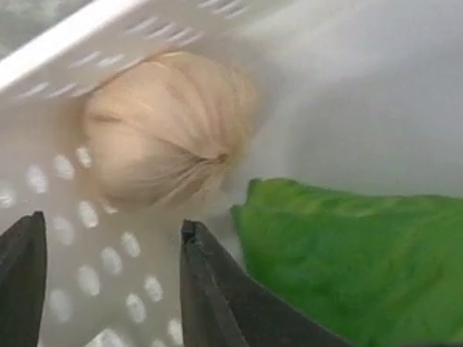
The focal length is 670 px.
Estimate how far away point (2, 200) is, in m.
0.153
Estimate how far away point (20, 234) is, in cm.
12.9
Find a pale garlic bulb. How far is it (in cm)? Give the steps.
Location: (171, 112)
Endpoints: (82, 127), (249, 135)
Size in pixels = √((249 - 82)² + (135 - 127)²) = 167 px
True size ≈ 4.5 cm
Depth = focal length × true size / size in pixels = 670 × 4.5 / 167 = 18.1 cm
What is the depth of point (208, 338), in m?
0.090
